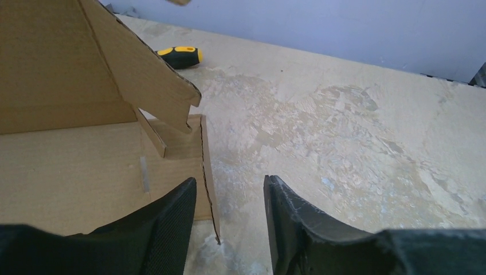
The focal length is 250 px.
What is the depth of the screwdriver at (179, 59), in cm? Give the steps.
Real size ≈ 3.1 cm
Edge pixels: (178, 46), (181, 68)
Apparent size = √((181 − 178)² + (68 − 46)²) = 22 px
Depth = focal length × real size / apparent size = 250 × 3.1 / 22 = 35.2 cm
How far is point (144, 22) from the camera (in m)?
0.474
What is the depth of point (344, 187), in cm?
23.8
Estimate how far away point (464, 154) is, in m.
0.269
